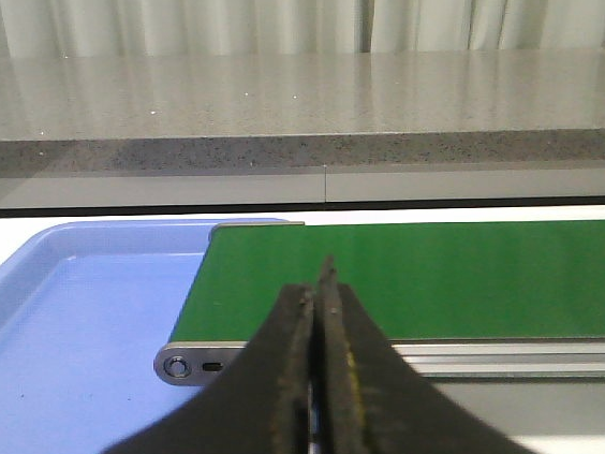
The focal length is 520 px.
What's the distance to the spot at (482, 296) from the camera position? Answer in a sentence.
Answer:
The camera is 0.341 m from the spot at (482, 296).
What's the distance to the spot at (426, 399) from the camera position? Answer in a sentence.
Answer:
The camera is 0.072 m from the spot at (426, 399).
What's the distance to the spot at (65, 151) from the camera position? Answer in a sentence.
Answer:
The camera is 0.596 m from the spot at (65, 151).
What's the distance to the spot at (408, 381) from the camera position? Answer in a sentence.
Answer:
The camera is 0.077 m from the spot at (408, 381).
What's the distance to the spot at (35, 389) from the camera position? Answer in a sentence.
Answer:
The camera is 0.375 m from the spot at (35, 389).
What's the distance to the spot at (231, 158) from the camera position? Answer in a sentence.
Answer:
The camera is 0.598 m from the spot at (231, 158).
